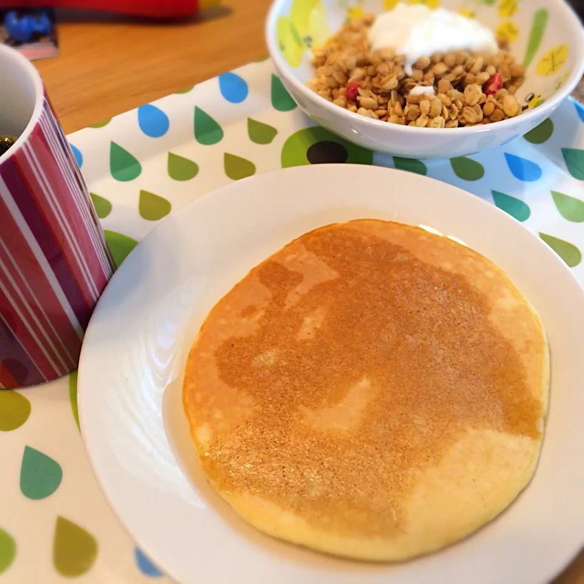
Looking at the picture, what's the actual width of the pancake at [368, 393]?

159 mm.

Estimate the physical length of the white yogurt dollop at [429, 33] from the picture.

73 mm.

As seen in the photo, which lies farther from the camera: the granola or the pancake at [368, 393]?

The granola.

What's the physical length of the granola?

111 mm.

Report the depth value at the white yogurt dollop at [429, 33].

447 mm.

